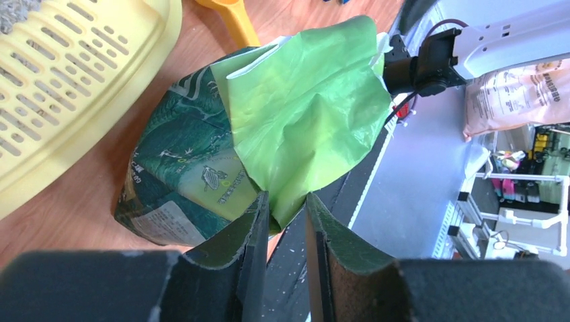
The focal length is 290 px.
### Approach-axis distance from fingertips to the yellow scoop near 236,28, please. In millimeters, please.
Around 244 mm

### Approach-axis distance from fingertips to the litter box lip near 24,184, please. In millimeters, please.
Around 21 mm

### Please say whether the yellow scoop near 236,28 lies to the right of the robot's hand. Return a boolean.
False

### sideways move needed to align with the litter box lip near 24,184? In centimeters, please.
16.4 cm to the left

